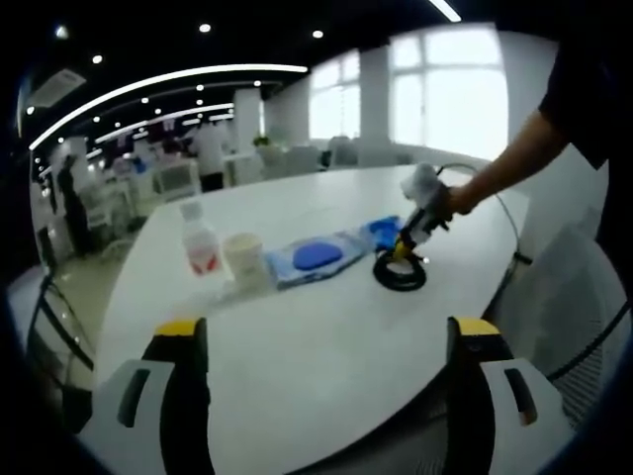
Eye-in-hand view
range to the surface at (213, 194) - 3.2ft
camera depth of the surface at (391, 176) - 4.2ft
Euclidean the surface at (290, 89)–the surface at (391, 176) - 16.7ft
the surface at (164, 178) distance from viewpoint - 6.2ft
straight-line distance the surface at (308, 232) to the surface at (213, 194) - 2.3ft
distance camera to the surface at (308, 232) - 1.9ft
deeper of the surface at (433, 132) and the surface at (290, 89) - The surface at (290, 89)
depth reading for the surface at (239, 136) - 16.3ft
